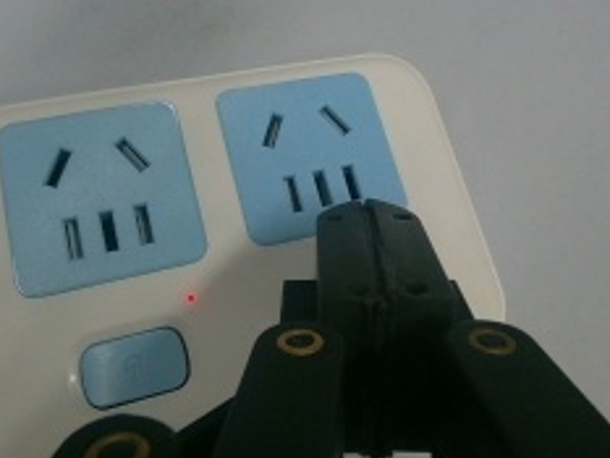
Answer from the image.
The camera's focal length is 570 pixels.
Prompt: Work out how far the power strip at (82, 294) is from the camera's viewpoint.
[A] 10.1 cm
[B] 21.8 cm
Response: A

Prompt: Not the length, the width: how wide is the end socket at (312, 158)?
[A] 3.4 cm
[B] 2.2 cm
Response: A

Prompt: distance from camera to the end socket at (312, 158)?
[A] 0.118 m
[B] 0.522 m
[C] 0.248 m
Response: A

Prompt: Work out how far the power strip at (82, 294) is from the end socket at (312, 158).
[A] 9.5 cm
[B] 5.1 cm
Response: B

